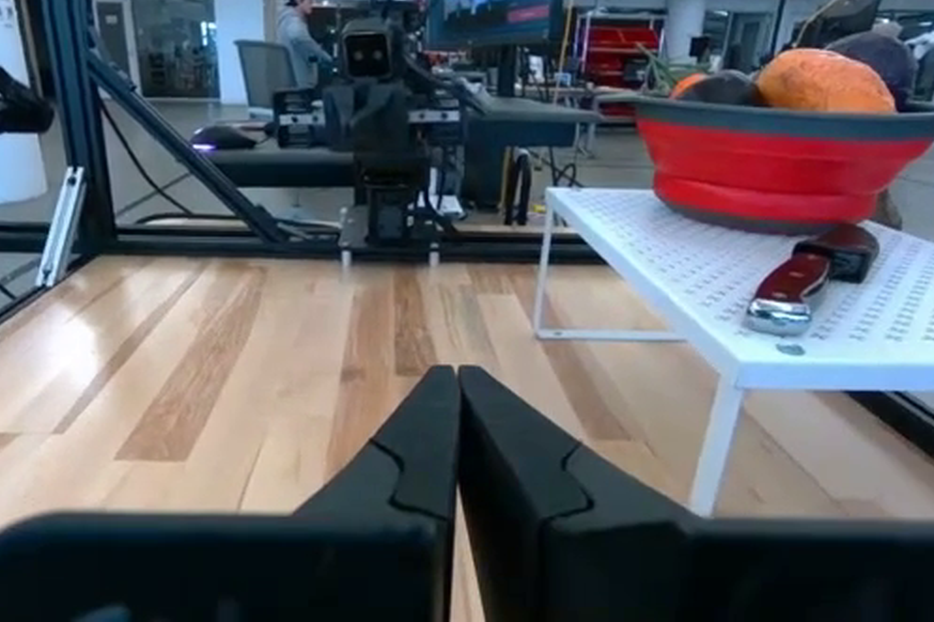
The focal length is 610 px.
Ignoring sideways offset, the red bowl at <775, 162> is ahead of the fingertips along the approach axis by 11.1 in.
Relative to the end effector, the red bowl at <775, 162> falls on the right.
